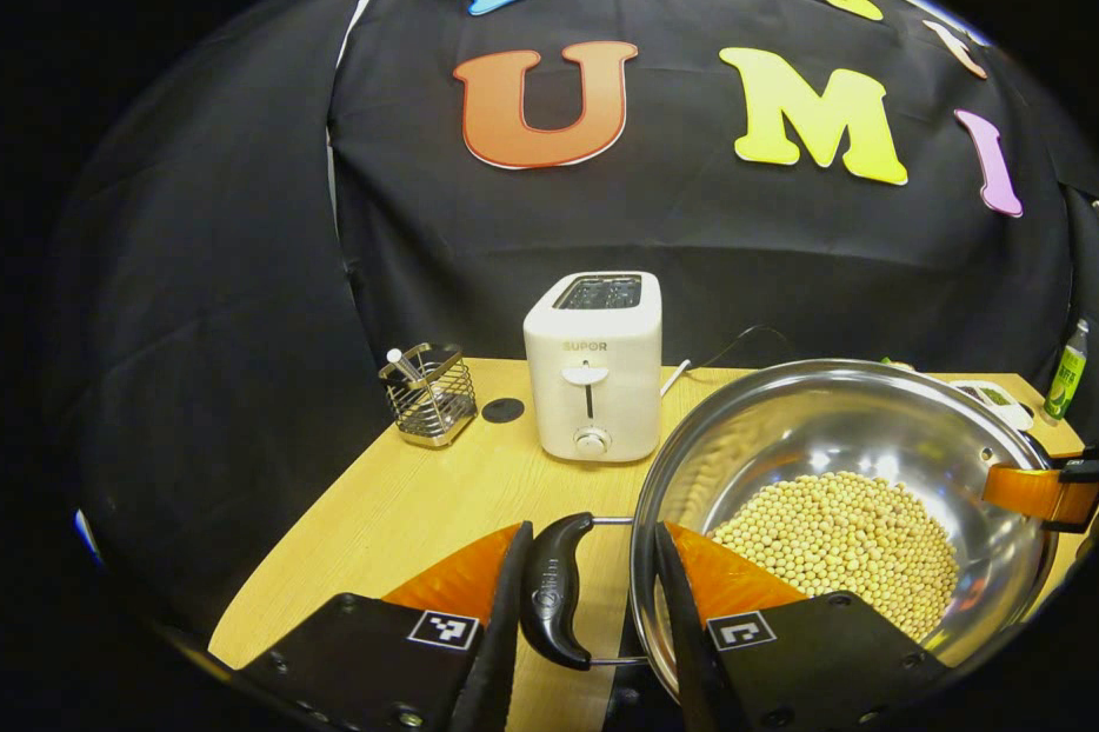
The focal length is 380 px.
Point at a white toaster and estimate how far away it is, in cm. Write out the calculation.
Pixel: (593, 320)
Opposite edges: (528, 366), (660, 366)
Apparent span = 660 − 528 = 132 px
Real span ≈ 10.9 cm
Depth = focal length × real span / apparent span = 380 × 10.9 / 132 = 31.4 cm
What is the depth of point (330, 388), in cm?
52.9
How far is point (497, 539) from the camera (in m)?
0.124
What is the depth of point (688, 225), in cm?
55.3
